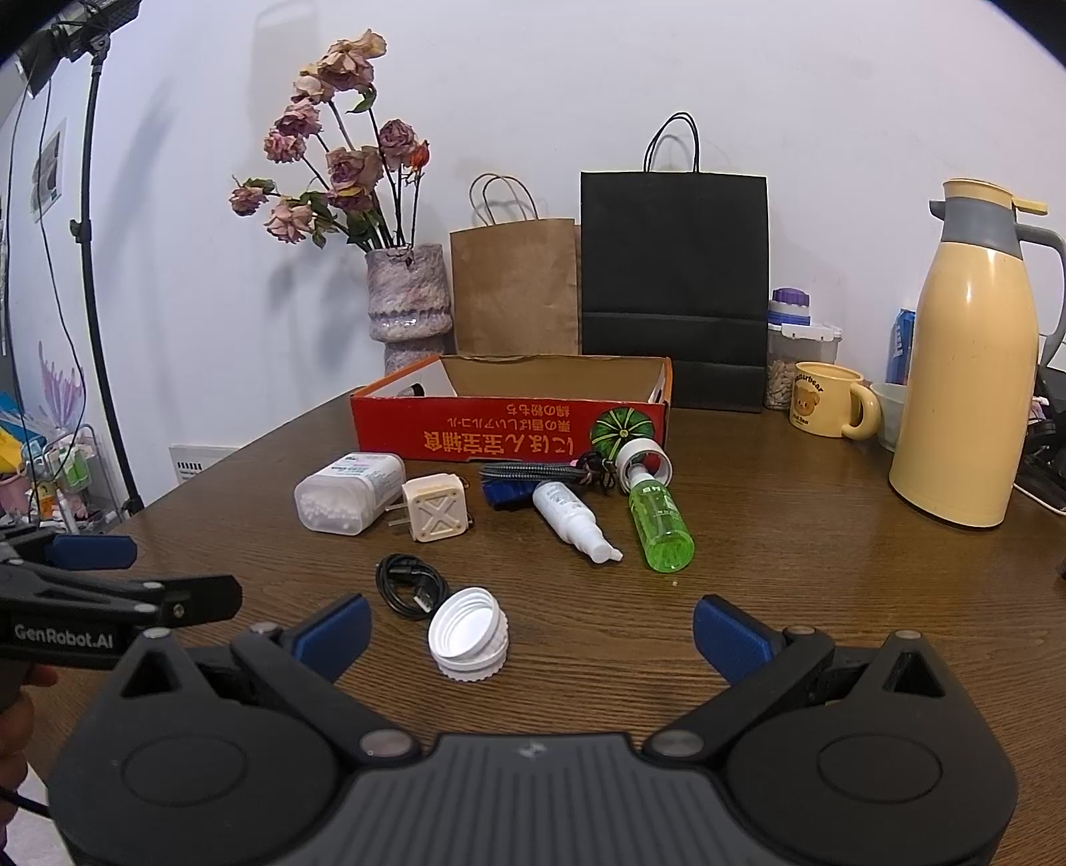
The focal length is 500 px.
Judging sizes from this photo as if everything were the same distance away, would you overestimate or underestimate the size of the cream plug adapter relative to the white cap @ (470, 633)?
underestimate
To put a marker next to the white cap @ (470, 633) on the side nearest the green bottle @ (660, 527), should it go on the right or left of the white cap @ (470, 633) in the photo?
right
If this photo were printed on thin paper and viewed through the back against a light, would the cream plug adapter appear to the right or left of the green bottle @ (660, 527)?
right
